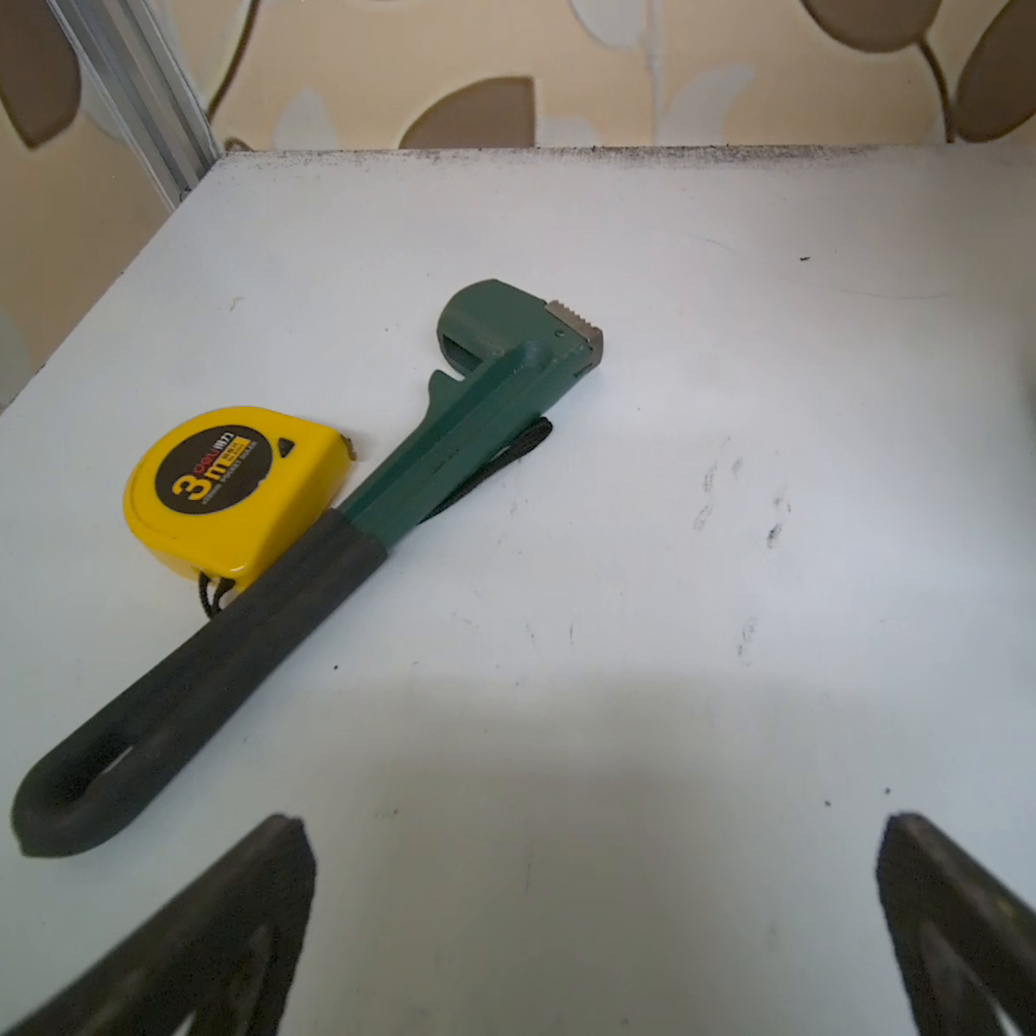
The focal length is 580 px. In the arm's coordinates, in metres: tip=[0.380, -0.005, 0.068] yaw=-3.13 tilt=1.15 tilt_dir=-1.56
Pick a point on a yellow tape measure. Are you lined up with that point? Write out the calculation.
Yellow tape measure: pixel (243, 476)
Going straight down, the gripper lands at: (596, 898)
Error right in the image ≈ -0.113 m
Error up in the image ≈ 0.106 m
Image right, in the arm's axes = (cos(yaw), sin(yaw)) = (cos(-3.13), sin(-3.13)) = (-1.000, -0.012)
Image up, in the arm's axes = (-sin(yaw), cos(yaw)) = (0.012, -1.000)
Move = error right × image right + error up × image up = -0.113 × (-1.000, -0.012) + 0.106 × (0.012, -1.000) = (0.114, -0.105) m
Target = tip + move = (0.380, -0.005) + (0.114, -0.105) = (0.494, -0.110) m
Length of the move = √(0.114² + (-0.105)²) = 0.155 m
Lined up (within 0.02 m)? 0.155 ≥ 0.02, so no
